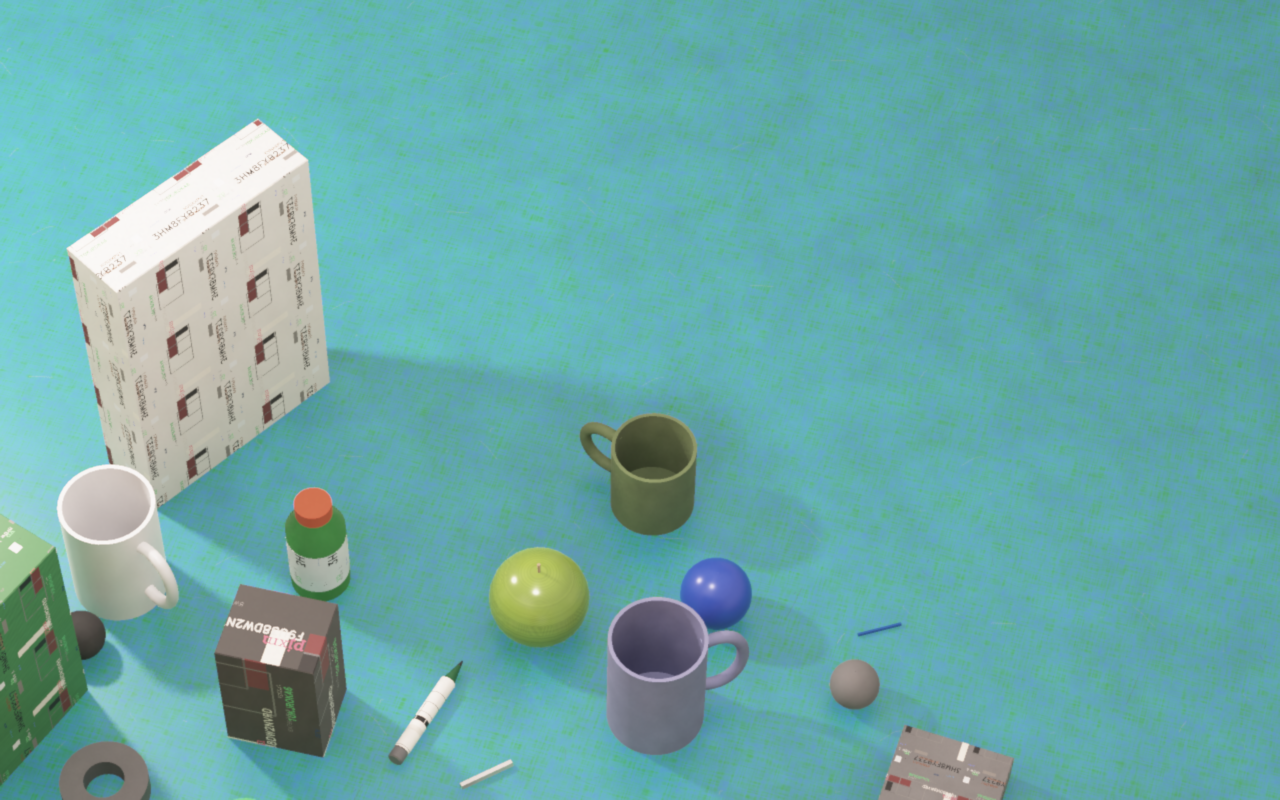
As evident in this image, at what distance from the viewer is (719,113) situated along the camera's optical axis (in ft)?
9.729

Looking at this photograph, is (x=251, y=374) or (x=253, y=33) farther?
(x=253, y=33)

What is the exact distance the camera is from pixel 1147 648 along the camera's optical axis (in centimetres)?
262.5

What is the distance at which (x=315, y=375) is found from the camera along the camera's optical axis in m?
2.748

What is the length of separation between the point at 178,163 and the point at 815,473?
2.152ft

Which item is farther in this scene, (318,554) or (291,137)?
(291,137)

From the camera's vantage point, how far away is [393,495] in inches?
106.42

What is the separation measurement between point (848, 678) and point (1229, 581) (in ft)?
1.132

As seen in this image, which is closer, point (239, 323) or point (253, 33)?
point (239, 323)

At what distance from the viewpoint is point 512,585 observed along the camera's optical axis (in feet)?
8.428

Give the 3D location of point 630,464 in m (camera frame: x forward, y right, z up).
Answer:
(2.707, -0.008, -0.054)

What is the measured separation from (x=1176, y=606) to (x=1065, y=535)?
11.0cm

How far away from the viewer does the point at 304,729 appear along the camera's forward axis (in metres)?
2.521

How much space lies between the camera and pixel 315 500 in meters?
2.570

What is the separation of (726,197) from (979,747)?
615 mm

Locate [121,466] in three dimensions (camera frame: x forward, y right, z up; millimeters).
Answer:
(2582, -413, -53)

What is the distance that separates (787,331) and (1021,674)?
391 mm

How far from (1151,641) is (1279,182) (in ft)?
1.702

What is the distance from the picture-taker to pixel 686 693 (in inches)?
98.31

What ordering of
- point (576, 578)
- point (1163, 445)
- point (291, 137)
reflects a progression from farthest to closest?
point (291, 137), point (1163, 445), point (576, 578)

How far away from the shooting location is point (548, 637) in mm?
2575

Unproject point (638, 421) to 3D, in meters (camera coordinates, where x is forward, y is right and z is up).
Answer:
(2.664, -0.001, -0.018)

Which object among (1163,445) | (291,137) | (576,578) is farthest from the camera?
(291,137)
